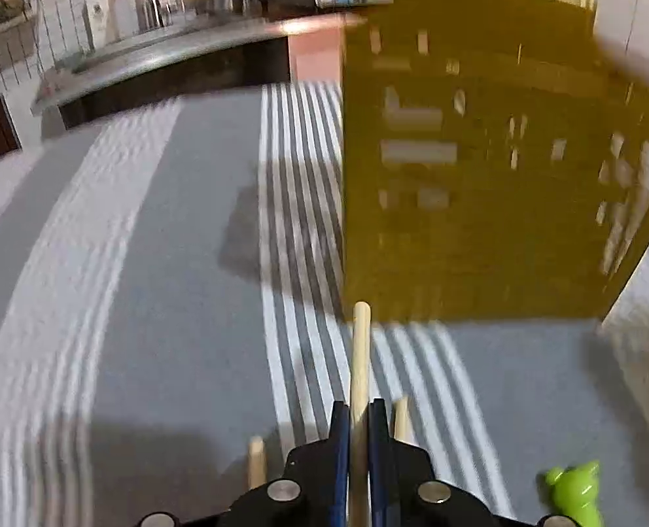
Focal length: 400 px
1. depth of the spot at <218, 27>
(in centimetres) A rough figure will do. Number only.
90
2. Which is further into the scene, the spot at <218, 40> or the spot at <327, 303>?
spot at <218, 40>
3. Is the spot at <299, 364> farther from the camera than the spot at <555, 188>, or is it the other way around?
spot at <299, 364>
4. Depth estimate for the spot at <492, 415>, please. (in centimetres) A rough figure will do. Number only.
16
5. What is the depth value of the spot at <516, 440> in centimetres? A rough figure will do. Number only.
15
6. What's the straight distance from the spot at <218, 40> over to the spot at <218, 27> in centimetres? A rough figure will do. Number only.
16
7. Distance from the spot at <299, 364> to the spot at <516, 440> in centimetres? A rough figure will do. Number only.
10
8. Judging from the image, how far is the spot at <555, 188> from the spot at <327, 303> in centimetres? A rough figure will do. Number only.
12
